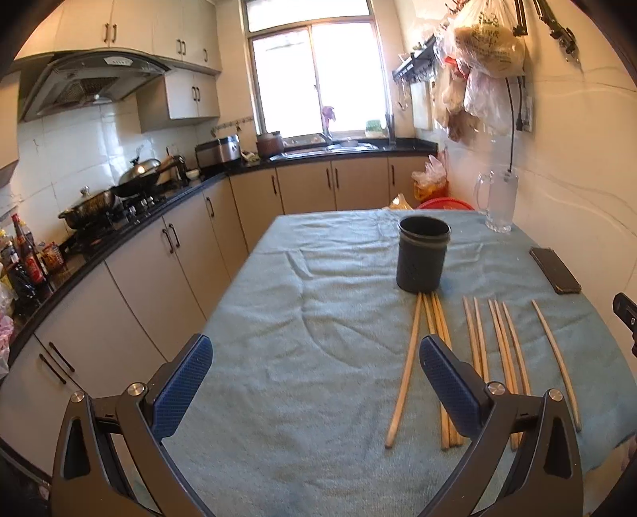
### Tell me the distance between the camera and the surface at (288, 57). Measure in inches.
62.1 inches.

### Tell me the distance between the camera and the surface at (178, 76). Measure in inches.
44.5 inches.

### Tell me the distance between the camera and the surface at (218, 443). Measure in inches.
7.3 inches.

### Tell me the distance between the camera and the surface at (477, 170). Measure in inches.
33.9 inches.

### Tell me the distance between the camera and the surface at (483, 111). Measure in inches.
22.0 inches.

